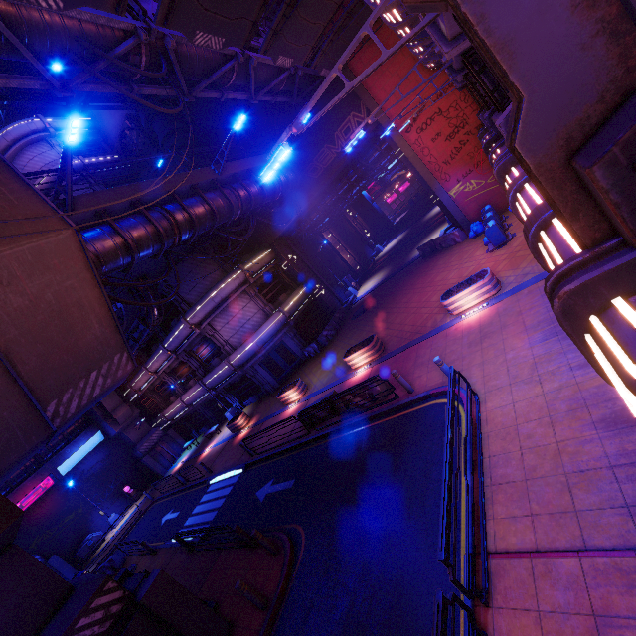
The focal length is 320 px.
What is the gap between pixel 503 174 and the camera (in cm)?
590

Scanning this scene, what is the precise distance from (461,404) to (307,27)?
1523 centimetres

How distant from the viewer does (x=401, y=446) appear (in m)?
9.97

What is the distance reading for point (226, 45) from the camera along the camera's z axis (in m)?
9.98

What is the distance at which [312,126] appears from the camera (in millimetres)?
22594

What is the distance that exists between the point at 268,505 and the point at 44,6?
15.6 meters

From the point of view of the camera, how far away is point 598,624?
13.7 feet

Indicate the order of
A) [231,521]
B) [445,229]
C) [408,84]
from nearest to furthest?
[231,521] → [408,84] → [445,229]

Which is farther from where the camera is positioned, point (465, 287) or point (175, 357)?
point (175, 357)

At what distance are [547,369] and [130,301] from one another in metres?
13.9

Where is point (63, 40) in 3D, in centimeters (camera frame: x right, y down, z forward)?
(-644, -701, 803)

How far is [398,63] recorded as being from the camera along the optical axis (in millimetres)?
17453

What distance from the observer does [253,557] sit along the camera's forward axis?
35.3ft

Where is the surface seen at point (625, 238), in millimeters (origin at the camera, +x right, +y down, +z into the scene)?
(1668, -434, 1725)

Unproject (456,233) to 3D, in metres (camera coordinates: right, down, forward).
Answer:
(8.99, -5.51, 20.62)

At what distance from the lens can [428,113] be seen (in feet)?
59.5

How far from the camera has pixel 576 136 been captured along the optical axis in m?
1.72

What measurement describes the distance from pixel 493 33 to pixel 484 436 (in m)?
8.16

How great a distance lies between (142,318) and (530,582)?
79.1 feet

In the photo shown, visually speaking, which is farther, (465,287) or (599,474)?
(465,287)

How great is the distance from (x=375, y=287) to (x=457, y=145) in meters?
12.8

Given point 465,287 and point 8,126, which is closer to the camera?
point 465,287

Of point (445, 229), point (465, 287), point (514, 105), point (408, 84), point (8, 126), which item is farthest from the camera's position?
point (8, 126)
